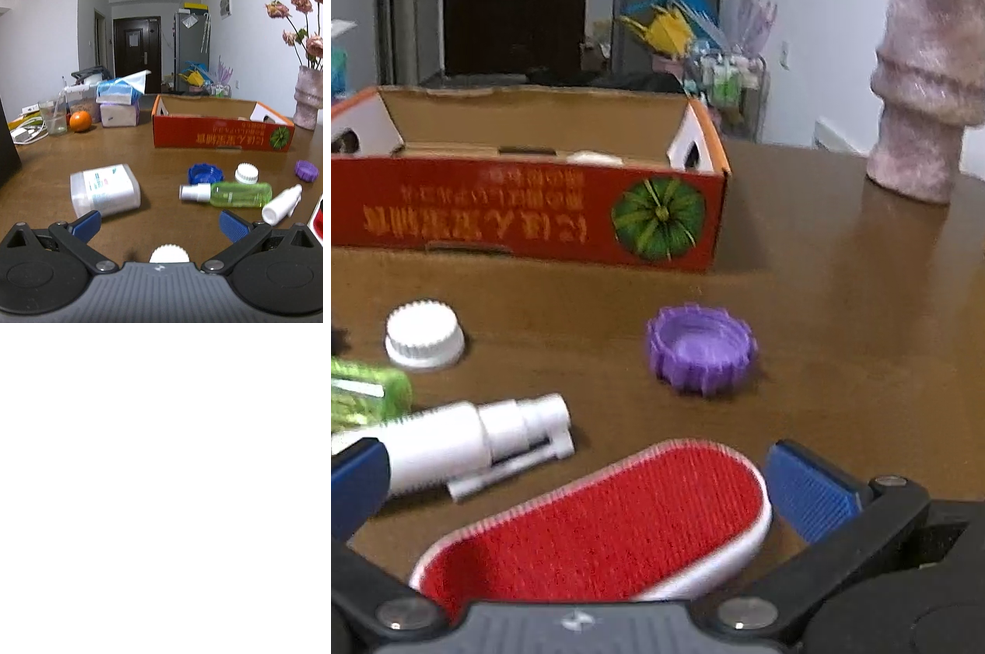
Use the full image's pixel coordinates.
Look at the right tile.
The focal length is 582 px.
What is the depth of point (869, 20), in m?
1.10
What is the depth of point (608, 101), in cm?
53.1
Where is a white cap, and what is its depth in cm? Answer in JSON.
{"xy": [424, 335], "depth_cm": 28.2}
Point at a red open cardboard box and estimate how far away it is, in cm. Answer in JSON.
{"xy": [493, 213], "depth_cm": 36.3}
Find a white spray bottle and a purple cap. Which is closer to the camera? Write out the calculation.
White spray bottle: pixel (462, 439), depth ~ 21.4 cm
Purple cap: pixel (701, 339), depth ~ 28.2 cm
Compare the depths: 21.4 < 28.2
Closer to the camera: white spray bottle
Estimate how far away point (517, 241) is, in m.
0.37
